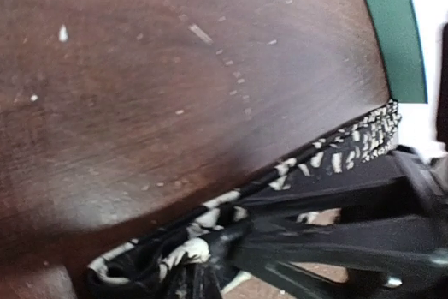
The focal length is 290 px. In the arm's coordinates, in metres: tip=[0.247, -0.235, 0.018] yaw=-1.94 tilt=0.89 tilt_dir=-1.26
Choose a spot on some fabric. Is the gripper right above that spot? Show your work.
Fabric: at (129, 280)
Spot straight below the gripper: (168, 266)
Offset right in the picture ≈ -0.024 m
Offset up in the picture ≈ 0.005 m (as if seen from straight overhead; perspective puts the point's pixel below the landing spot)
Picture right, in the arm's axes = (cos(yaw), sin(yaw)) = (cos(-1.94), sin(-1.94)) = (-0.361, -0.933)
Picture up, in the arm's axes = (-sin(yaw), cos(yaw)) = (0.933, -0.361)
Move = offset right × picture right + offset up × picture up = -0.024 × (-0.361, -0.933) + 0.005 × (0.933, -0.361) = (0.013, 0.021) m
New position = tip + move = (0.247, -0.235) + (0.013, 0.021) = (0.260, -0.214) m
Distance to move = √(0.013² + 0.021²) = 0.025 m
Lined up (within 0.02 m)? 0.025 ≥ 0.02, so no
